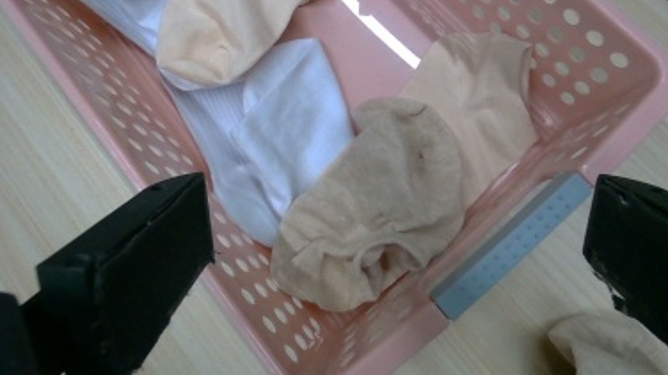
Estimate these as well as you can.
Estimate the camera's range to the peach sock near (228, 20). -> approx. 22.9 cm
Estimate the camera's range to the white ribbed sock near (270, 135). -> approx. 22.2 cm
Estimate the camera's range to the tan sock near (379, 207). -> approx. 19.9 cm
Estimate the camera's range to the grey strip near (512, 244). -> approx. 15.3 cm
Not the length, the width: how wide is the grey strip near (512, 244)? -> approx. 1.3 cm
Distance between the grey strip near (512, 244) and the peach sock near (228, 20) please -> approx. 19.8 cm
